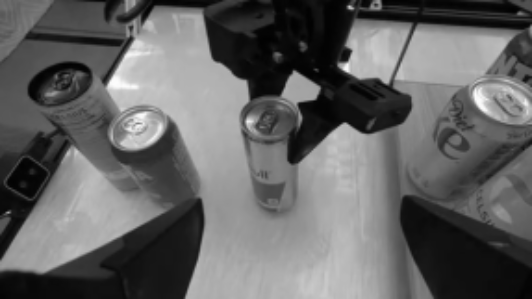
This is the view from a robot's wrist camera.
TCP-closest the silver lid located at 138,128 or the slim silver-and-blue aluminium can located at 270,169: the slim silver-and-blue aluminium can
